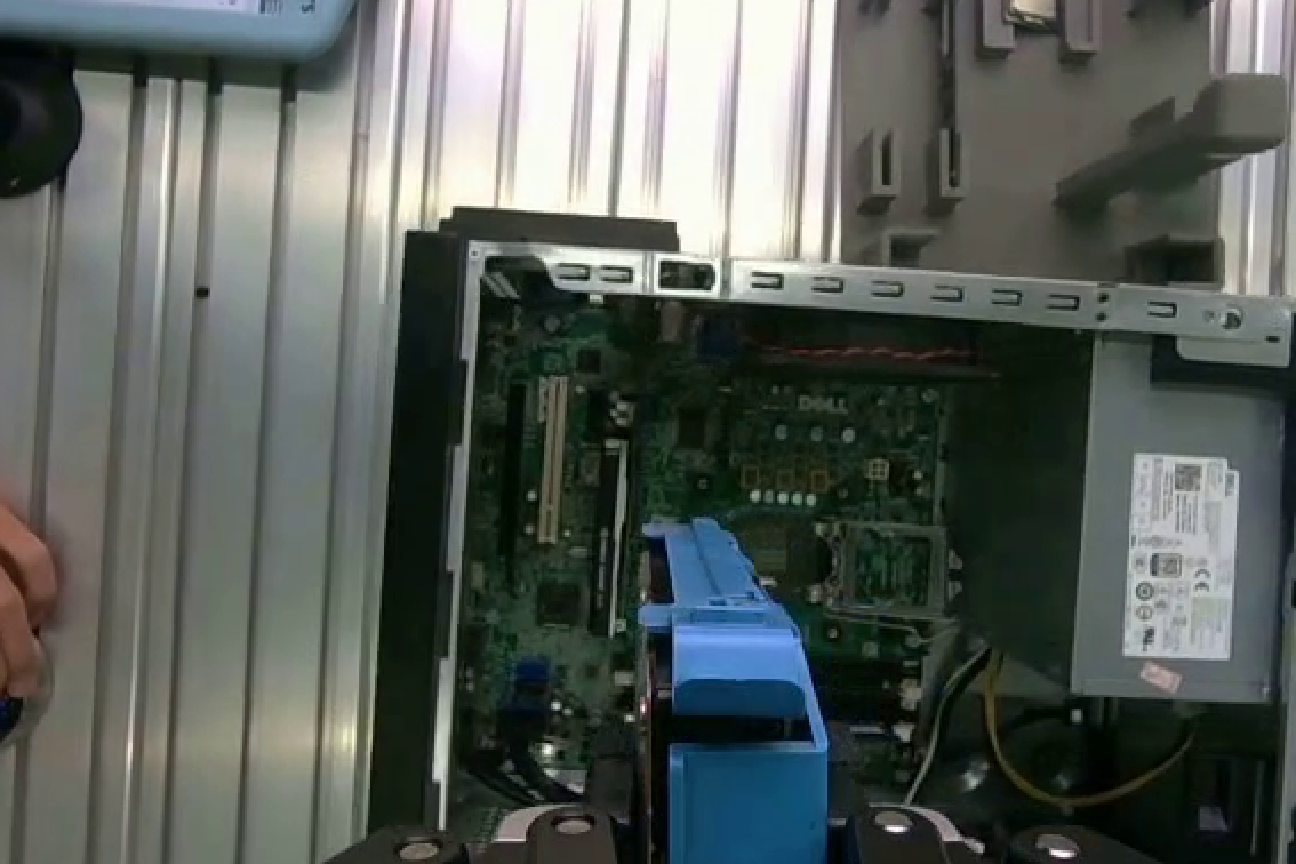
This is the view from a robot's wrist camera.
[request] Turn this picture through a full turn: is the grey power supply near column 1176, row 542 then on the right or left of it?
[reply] Right.
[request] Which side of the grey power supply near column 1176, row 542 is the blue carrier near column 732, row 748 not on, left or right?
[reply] Right.
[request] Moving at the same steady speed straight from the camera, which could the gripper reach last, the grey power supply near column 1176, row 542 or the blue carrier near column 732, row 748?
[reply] The grey power supply.
